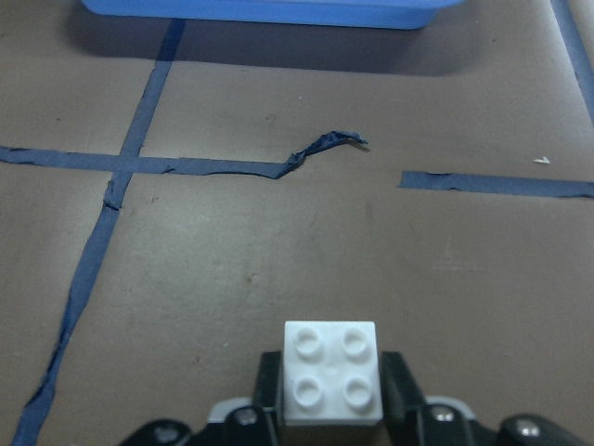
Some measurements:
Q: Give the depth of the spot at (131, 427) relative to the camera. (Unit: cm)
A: Estimated at 15.6 cm.
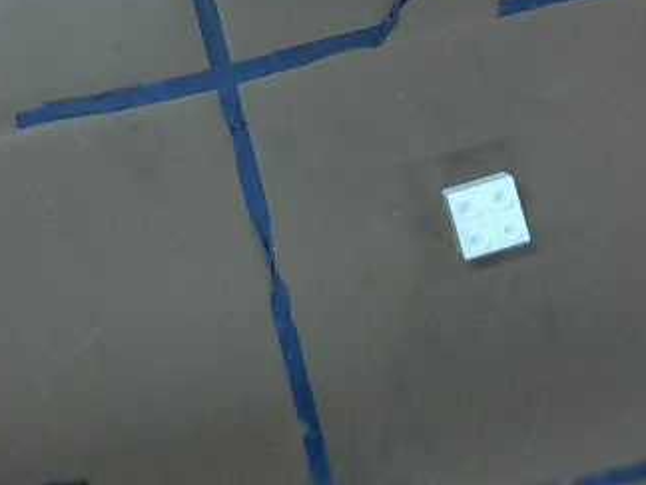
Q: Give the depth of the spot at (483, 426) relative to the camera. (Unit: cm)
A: Estimated at 46.8 cm.
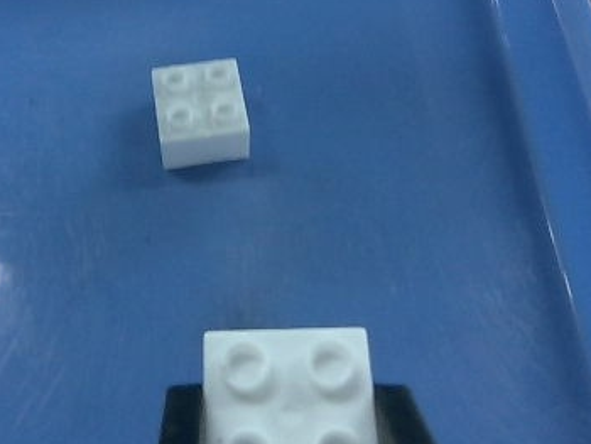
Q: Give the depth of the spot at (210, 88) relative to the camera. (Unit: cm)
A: Estimated at 28.0 cm.
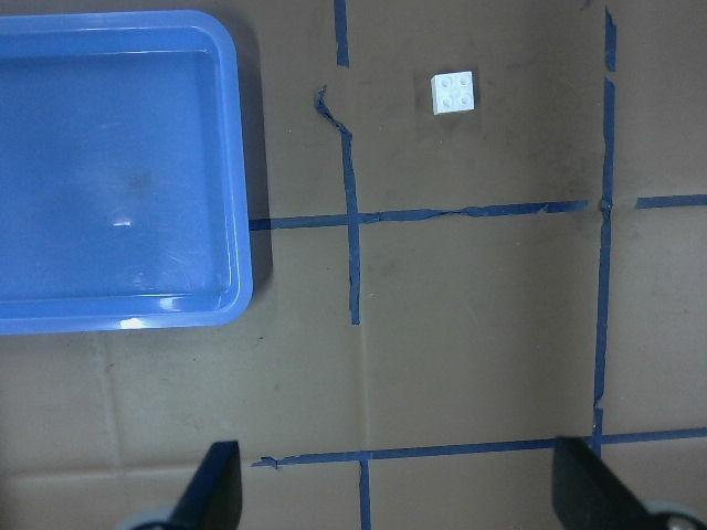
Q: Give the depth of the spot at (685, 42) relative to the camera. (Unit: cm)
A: Estimated at 45.6 cm.
